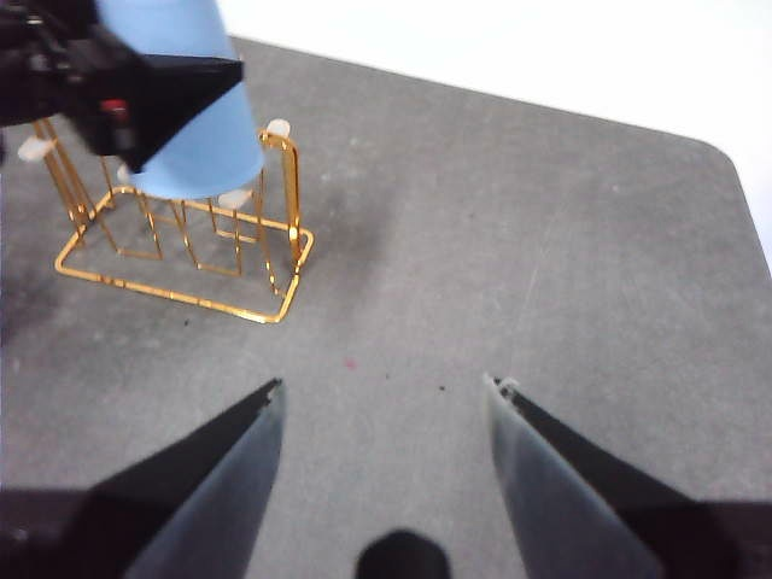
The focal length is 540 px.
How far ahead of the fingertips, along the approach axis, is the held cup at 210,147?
219 mm.
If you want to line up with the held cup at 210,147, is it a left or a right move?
Left.
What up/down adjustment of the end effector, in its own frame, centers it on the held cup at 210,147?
Up: 32 mm.
